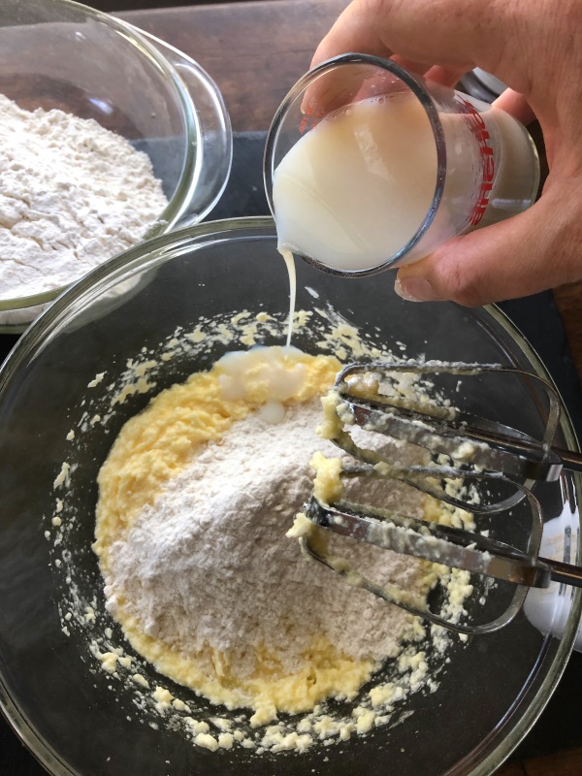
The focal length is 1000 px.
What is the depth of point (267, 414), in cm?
41.2
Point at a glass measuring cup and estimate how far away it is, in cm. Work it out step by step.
Pixel: (388, 166)
Edges: (264, 170), (537, 162)
Apparent size = sqrt((537 - 264)^2 + (170 - 162)^2) = 273 px
Real size: about 8.2 cm
Depth = focal length * real size / apparent size = 1000 * 8.2 / 273 = 30.0 cm
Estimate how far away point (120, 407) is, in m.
0.42
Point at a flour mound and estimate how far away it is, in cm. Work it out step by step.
Pixel: (251, 556)
Edges: (129, 533), (417, 588)
Apparent size = sqrt((417 - 129)^2 + (588 - 533)^2) = 293 px
Real size: about 10.9 cm
Depth = focal length * real size / apparent size = 1000 * 10.9 / 293 = 37.2 cm
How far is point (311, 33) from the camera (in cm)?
47.5
